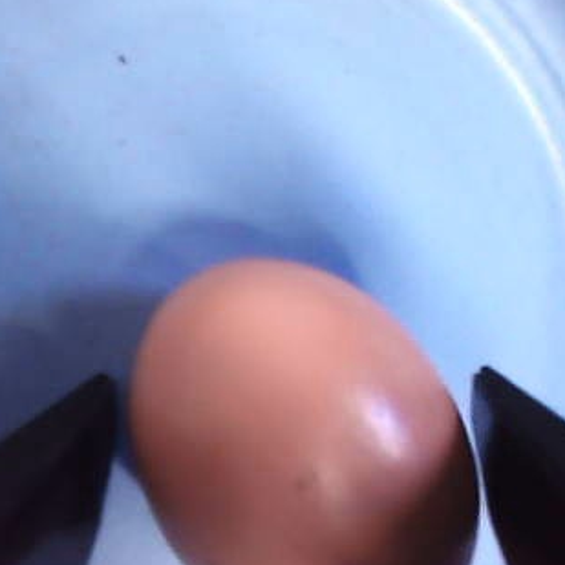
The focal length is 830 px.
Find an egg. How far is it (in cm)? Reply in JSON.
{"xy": [306, 447], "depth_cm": 10.4}
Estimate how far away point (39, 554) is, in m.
0.095
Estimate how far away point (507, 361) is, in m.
0.174
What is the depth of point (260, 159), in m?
0.156
